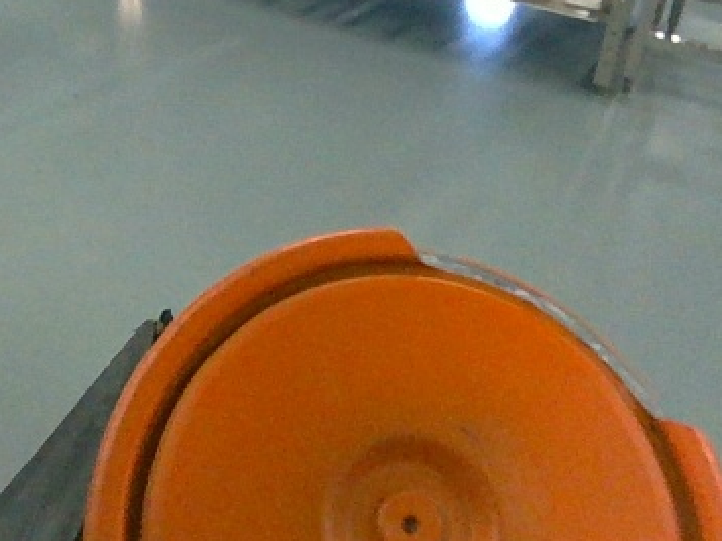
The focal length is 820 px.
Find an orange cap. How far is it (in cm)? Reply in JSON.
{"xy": [413, 456], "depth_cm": 6.7}
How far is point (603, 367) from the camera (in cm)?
6.7
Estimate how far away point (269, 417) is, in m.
0.07
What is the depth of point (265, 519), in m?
0.07
